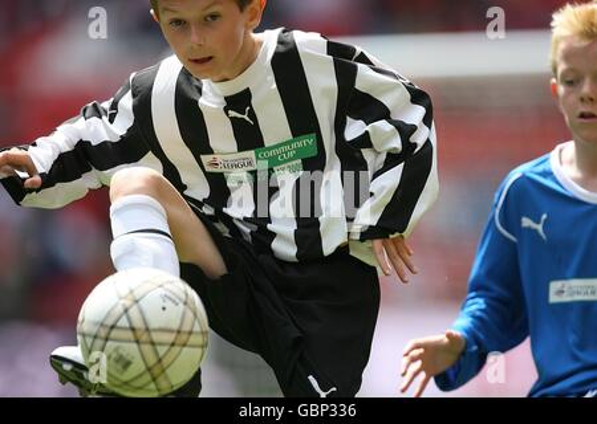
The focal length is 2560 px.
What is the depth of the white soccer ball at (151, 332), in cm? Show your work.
Opposite edges: (76, 332), (208, 332)
Actual size ~ 27.2 cm
Size in the image = 208 - 76 = 132 px
Distance = focal length * actual size / size in the image = 2560 * 27.2 / 132 = 527.5 cm
